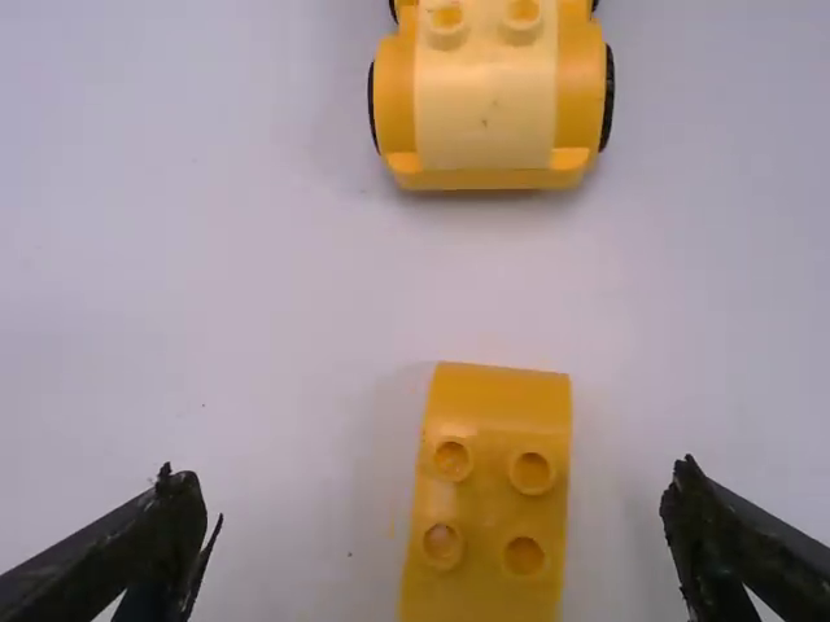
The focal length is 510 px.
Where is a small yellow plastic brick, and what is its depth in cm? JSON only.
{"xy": [486, 499], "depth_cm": 10.2}
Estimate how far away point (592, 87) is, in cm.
11.4
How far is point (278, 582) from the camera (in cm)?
12.6
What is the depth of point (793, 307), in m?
0.12
